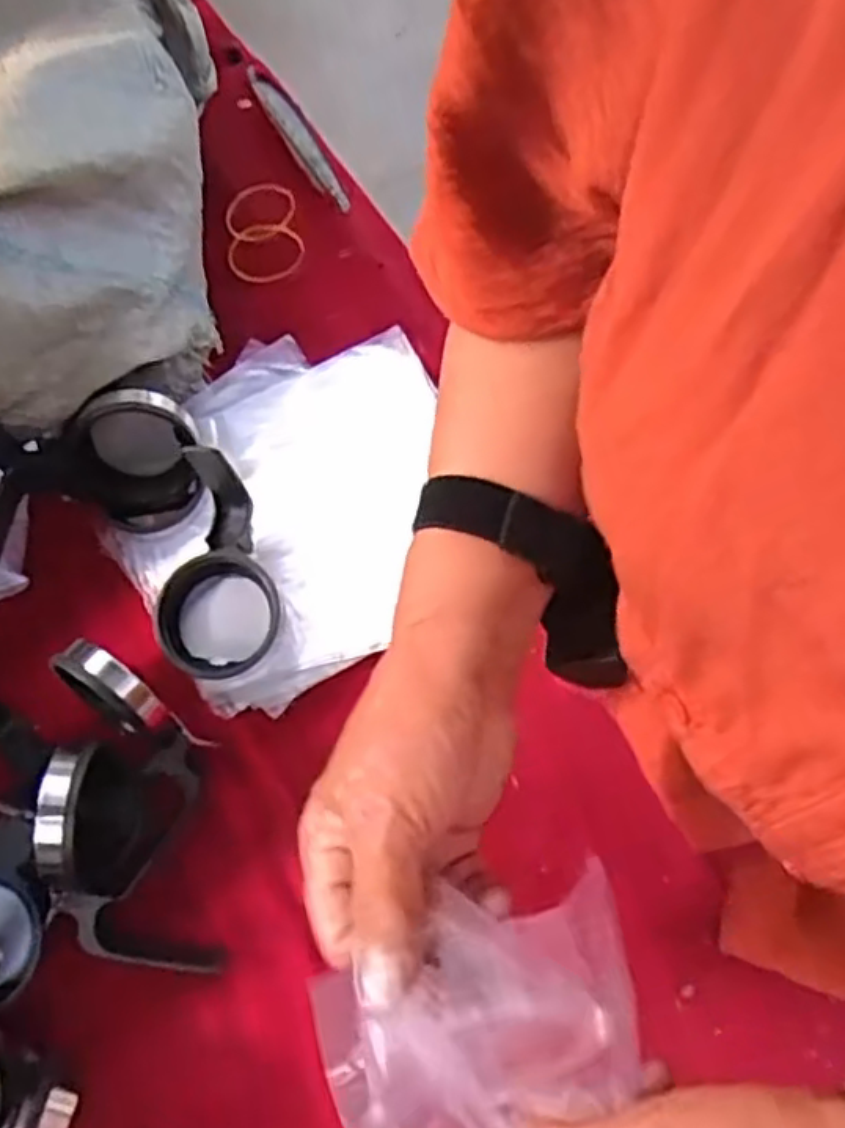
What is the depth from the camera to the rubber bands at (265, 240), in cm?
63.1
